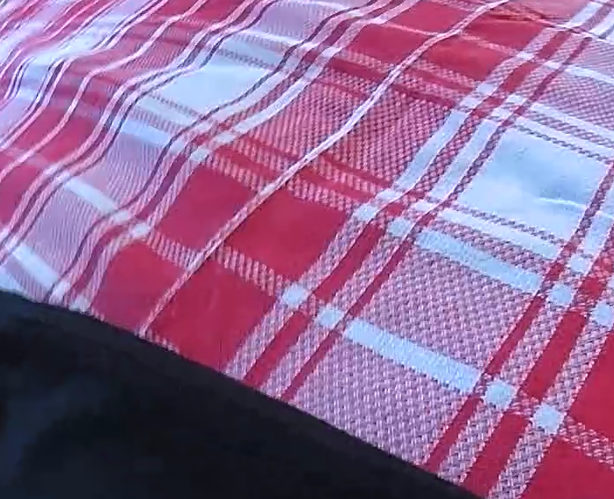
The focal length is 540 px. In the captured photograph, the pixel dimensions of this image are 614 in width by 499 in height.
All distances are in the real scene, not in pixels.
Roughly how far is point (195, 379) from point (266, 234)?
6.1 centimetres

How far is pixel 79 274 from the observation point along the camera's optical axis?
0.649 feet

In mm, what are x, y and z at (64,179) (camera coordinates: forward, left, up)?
(240, 117, 38)

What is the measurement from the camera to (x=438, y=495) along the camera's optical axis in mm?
101

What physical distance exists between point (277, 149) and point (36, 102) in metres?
0.198

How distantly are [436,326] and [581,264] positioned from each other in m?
0.049

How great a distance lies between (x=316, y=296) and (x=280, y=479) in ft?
0.197

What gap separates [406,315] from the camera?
14.9cm

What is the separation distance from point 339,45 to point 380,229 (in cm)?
12.5

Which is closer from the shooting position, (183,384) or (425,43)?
(183,384)

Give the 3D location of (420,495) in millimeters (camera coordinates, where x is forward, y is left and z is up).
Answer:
(102, -22, -51)

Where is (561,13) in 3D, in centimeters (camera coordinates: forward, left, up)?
(25.5, -12.7, 13.7)

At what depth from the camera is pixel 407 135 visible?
0.202m

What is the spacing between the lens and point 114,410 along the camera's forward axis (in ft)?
0.466

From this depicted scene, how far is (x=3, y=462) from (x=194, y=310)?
8.1cm

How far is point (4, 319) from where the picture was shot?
177 mm

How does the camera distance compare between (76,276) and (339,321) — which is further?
(76,276)

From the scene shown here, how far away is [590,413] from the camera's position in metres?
0.115

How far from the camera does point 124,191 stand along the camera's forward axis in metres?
0.220

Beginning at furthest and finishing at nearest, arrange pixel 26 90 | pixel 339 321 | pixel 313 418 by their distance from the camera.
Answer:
pixel 26 90 > pixel 339 321 > pixel 313 418

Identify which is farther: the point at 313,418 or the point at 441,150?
the point at 441,150

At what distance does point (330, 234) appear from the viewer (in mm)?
177

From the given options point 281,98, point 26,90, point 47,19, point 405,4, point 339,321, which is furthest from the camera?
point 47,19
